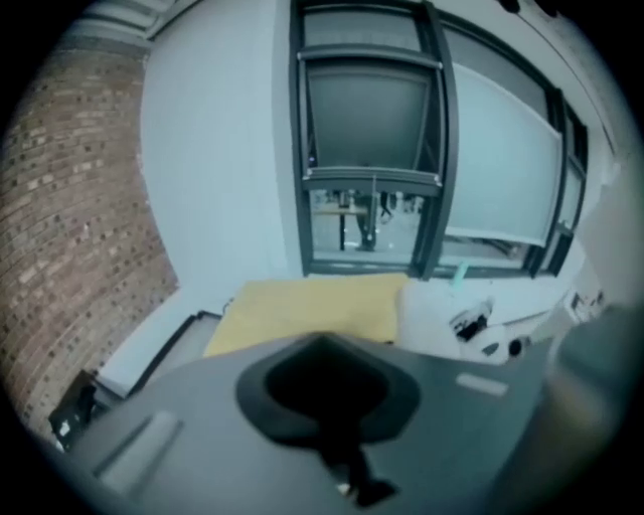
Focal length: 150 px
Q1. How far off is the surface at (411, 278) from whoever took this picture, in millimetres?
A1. 1064 millimetres.

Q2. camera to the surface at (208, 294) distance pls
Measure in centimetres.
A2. 104 centimetres.

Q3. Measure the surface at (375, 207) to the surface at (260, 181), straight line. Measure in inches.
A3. 32 inches.

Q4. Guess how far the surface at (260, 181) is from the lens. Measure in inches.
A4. 24 inches.

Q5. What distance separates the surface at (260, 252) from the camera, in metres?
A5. 0.78 metres.

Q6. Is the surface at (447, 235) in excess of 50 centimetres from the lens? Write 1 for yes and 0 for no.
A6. 1

